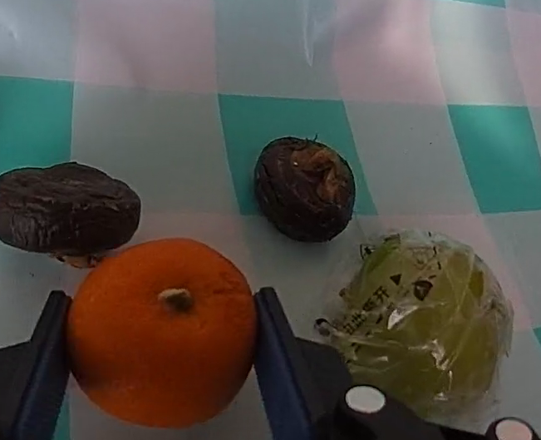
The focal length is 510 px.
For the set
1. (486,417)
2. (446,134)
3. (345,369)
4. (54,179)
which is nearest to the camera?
(345,369)

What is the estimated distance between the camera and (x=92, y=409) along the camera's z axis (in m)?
0.117

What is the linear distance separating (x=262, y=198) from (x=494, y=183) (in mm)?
124

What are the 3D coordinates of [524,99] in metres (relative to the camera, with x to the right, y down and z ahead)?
(0.140, -0.060, 0.248)

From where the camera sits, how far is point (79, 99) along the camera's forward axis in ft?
0.570

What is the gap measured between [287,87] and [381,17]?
0.062m

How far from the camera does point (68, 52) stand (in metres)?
0.173

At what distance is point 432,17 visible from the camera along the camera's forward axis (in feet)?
0.765

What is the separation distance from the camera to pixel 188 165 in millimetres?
177

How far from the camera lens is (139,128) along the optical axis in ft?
0.584

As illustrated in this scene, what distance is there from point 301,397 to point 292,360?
1.1 centimetres

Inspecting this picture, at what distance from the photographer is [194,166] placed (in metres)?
0.178

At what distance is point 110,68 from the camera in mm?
181

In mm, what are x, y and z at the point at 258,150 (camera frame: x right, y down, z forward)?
(-4, -26, 192)

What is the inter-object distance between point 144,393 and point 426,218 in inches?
5.52

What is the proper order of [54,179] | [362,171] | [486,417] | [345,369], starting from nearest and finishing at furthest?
[345,369] < [54,179] < [486,417] < [362,171]

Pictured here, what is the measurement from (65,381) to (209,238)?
73 millimetres

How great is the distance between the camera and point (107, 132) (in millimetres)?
172

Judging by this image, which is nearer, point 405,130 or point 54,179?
point 54,179

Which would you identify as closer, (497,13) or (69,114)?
(69,114)

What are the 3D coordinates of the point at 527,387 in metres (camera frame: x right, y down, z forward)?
(0.098, 0.062, 0.166)

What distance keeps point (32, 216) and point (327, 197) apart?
0.296 ft

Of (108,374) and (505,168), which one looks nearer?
(108,374)
